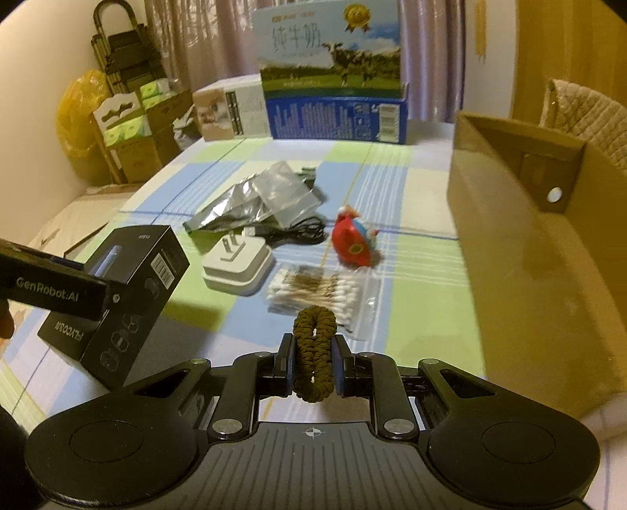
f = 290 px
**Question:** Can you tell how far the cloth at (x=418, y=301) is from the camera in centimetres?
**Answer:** about 25.9 centimetres

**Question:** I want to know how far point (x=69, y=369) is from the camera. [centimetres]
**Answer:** about 22.6 centimetres

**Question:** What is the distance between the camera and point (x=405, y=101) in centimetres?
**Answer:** about 44.5 centimetres

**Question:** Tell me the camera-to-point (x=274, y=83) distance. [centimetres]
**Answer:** about 48.9 centimetres

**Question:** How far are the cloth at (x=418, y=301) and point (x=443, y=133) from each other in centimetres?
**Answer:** about 47.6 centimetres

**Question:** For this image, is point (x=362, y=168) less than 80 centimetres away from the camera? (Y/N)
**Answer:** Y

